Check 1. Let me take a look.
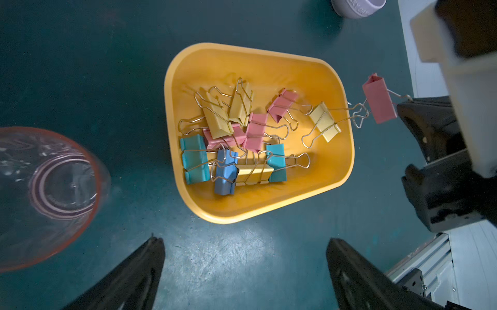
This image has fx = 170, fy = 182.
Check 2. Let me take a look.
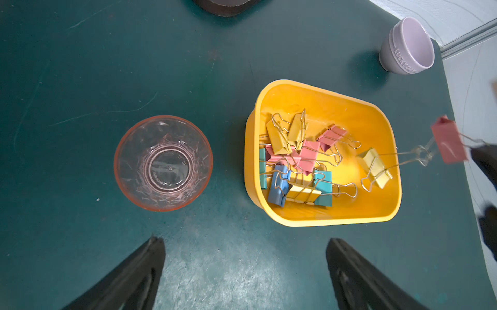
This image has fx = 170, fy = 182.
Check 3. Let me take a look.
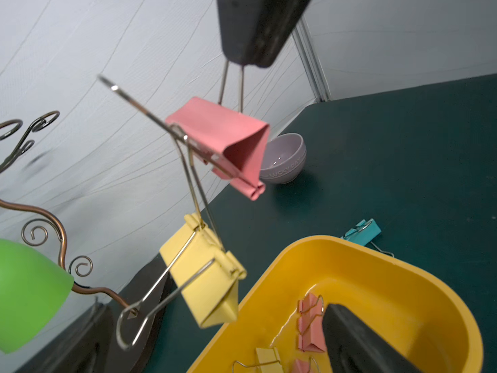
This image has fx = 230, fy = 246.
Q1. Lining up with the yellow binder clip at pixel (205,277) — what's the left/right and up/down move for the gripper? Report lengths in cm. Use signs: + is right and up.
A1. (-0.5, 1.3)

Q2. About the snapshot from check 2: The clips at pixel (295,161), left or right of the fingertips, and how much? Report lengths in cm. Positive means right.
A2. 7.5

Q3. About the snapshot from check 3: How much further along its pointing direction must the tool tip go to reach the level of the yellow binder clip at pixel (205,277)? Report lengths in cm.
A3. 0.9

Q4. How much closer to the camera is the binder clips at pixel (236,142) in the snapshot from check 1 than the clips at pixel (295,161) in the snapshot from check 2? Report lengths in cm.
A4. 5.4

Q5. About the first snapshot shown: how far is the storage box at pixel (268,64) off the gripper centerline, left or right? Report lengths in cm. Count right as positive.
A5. 2.9

